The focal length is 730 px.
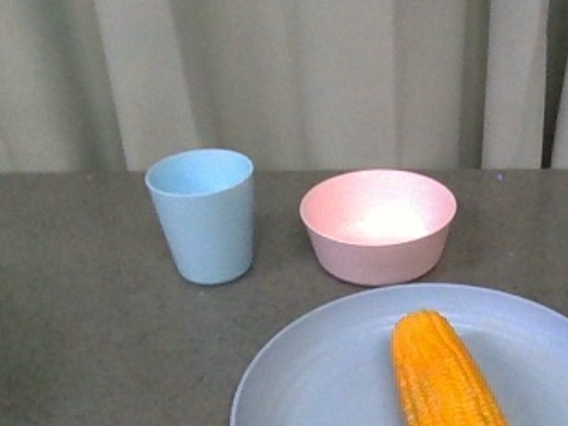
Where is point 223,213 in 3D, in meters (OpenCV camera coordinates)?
(-0.041, 0.001, 0.520)

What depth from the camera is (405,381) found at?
15.26 inches

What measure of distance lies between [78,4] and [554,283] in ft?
1.566

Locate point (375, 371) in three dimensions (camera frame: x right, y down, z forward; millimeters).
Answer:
(56, 97, 440)

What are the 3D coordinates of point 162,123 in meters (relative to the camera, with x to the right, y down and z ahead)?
(-0.110, -0.081, 0.718)

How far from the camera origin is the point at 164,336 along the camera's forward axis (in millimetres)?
503

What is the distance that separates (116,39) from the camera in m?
0.680

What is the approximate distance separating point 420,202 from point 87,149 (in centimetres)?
35.3

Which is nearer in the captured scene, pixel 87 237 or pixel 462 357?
pixel 462 357

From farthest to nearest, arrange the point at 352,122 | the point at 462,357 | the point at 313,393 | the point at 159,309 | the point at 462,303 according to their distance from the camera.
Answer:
the point at 352,122
the point at 159,309
the point at 462,303
the point at 313,393
the point at 462,357

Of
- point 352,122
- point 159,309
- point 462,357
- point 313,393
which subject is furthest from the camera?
point 352,122

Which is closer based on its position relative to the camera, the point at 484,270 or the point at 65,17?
the point at 484,270

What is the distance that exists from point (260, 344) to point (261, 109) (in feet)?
1.000

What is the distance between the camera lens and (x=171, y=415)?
1.422ft

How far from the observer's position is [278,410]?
0.406m

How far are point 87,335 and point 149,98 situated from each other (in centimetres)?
26.9

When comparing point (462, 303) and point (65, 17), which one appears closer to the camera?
point (462, 303)

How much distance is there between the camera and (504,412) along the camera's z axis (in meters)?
0.395

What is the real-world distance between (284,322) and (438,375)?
6.08 inches

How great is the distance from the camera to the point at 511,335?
443 millimetres

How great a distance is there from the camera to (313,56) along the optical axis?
0.671m

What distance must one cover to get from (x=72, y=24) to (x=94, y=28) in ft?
0.083

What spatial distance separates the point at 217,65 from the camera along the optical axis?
707mm
